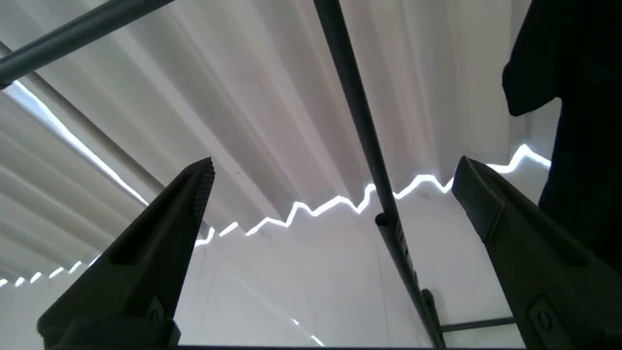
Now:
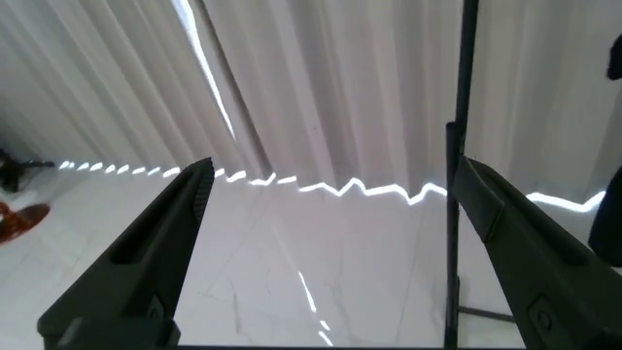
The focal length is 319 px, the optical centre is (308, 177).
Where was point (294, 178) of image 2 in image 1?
[235, 224]
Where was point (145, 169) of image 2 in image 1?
[63, 269]
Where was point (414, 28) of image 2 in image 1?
[299, 50]
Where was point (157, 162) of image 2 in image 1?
[76, 257]
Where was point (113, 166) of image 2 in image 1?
[21, 279]
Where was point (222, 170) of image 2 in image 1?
hidden
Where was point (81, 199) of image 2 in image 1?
out of view
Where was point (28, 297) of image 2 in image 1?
out of view
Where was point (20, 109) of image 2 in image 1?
out of view
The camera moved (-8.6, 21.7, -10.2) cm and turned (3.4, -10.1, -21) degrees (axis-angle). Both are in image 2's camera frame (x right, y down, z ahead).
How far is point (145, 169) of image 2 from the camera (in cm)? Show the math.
In image 1: (63, 269)
Lens distortion: small
With the camera's turn undone = (63, 269) rotated by (-3.4, 10.1, 21) degrees = (122, 202)
Disparity in y = 202 − 169 = 33 px
Pixels from centre = 202 − 177 = 25 px
Depth = (focal length × move down − pixels from centre × move ahead) ÷ disparity = (319 × 21.7 − 25 × (-10.2)) ÷ 33 = (6922.3 − (-255)) ÷ 33 = 7177.3 ÷ 33 = 217.5 cm
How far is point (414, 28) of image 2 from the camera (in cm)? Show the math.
In image 1: (299, 50)
Lens distortion: small
With the camera's turn undone = (299, 50) rotated by (-3.4, 10.1, 21) degrees = (397, 84)
Disparity in y = 84 − 28 = 56 px
Pixels from centre = 84 − 177 = -93 px
Depth = (focal length × move down − pixels from centre × move ahead) ÷ disparity = (319 × 21.7 − (-93) × (-10.2)) ÷ 56 = (6922.3 − 948.6) ÷ 56 = 5973.7 ÷ 56 = 106.7 cm
